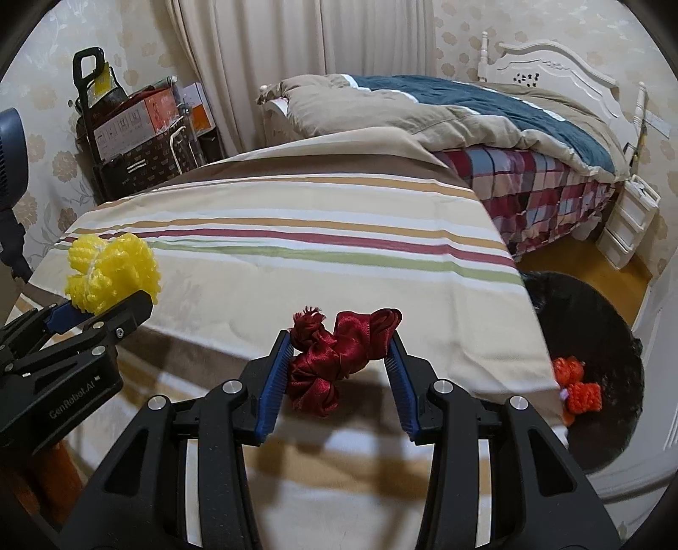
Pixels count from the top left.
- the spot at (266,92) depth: 1.085 m
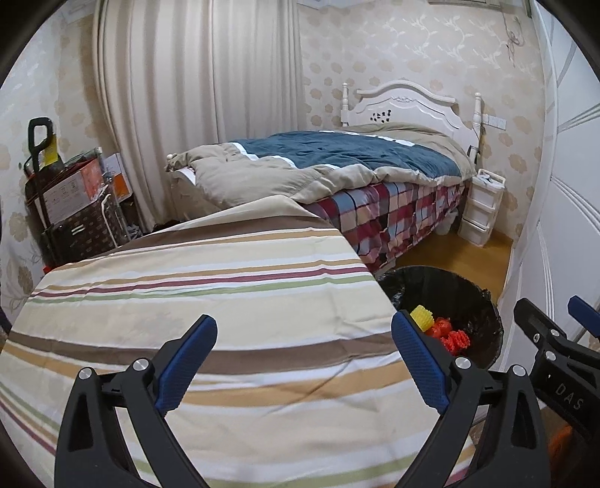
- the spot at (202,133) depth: 1.695 m
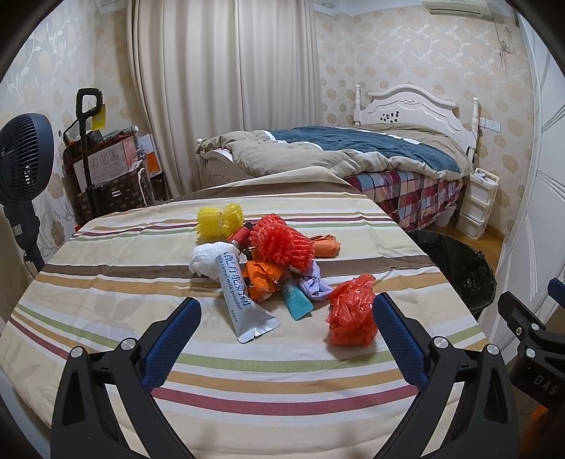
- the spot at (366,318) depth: 0.161 m
